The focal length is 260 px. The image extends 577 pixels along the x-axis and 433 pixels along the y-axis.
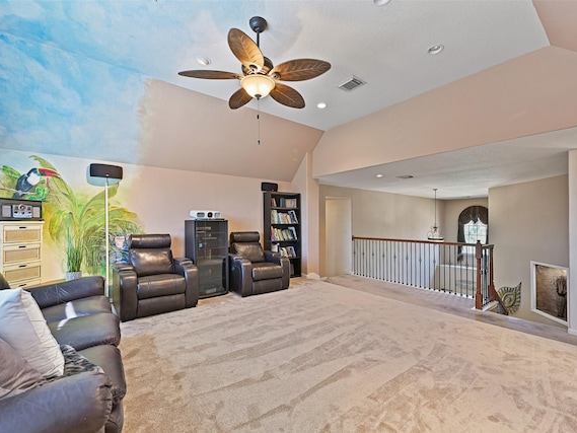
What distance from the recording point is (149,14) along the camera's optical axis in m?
2.29

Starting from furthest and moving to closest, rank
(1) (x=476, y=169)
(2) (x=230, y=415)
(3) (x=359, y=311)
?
(1) (x=476, y=169), (3) (x=359, y=311), (2) (x=230, y=415)

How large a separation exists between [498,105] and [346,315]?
318cm

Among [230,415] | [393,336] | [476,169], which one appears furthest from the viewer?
[476,169]

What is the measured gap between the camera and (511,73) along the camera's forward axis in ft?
9.76

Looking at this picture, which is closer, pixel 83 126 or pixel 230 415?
pixel 230 415

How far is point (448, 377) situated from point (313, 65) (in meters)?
2.78

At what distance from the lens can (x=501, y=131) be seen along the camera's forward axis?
312cm

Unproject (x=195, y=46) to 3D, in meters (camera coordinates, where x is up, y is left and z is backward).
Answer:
(1.76, 0.96, -2.71)

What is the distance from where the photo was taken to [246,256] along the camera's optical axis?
5.02 m

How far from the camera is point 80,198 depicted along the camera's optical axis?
399 cm

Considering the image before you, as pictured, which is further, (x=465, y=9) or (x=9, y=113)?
(x=9, y=113)

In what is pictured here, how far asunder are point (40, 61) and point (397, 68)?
4.02 m

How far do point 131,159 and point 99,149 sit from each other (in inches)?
17.5

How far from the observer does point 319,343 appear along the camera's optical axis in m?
2.64

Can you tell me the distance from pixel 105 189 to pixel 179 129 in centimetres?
150

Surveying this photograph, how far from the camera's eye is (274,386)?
6.44 feet

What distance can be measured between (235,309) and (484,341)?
2.94 metres

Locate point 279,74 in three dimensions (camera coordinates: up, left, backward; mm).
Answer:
(1292, 82, -2381)

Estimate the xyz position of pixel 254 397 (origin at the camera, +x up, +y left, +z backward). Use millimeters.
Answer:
(-1279, 243, -1855)

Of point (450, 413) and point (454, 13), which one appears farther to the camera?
point (454, 13)

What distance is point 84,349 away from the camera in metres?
1.61

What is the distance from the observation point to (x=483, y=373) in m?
2.12
